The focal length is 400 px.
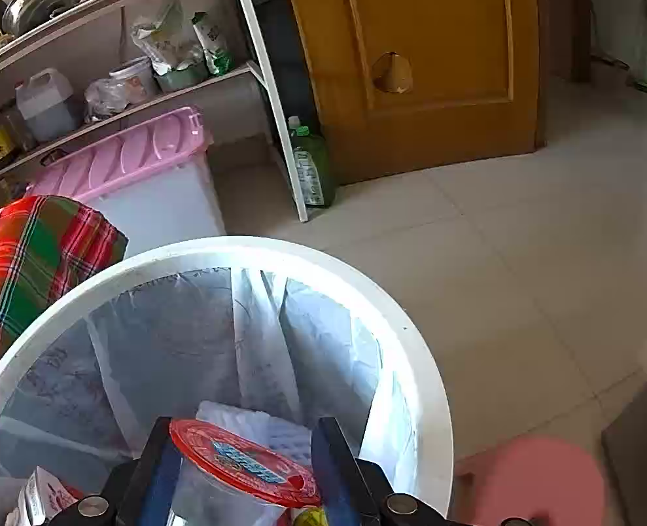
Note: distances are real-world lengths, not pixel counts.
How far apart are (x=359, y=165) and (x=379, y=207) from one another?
151mm

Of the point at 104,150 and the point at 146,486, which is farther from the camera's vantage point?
the point at 104,150

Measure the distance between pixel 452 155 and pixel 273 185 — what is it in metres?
0.58

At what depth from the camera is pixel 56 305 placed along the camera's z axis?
8.00 inches

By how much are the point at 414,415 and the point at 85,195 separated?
0.86 meters

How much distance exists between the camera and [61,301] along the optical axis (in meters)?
0.20

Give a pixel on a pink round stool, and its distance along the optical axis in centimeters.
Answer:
(540, 497), 36.3 centimeters

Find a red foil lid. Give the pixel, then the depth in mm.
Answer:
(243, 462), 93 mm

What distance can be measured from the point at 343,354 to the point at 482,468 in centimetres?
34.4

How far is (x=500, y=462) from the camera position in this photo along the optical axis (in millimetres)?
405

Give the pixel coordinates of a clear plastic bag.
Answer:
(389, 413)

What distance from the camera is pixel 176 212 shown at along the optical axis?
0.89 meters

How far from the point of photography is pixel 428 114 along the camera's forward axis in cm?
111.6

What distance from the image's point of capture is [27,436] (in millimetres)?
173

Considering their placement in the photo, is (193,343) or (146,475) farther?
(193,343)

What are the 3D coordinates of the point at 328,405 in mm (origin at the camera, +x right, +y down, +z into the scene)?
(5, 92, 250)

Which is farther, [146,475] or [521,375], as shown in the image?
[521,375]

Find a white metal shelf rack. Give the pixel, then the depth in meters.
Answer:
(87, 60), 0.984 meters

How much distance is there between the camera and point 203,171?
0.87 m

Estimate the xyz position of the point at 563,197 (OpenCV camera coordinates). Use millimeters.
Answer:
(761, -233, 1096)

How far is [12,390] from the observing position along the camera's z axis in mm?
171
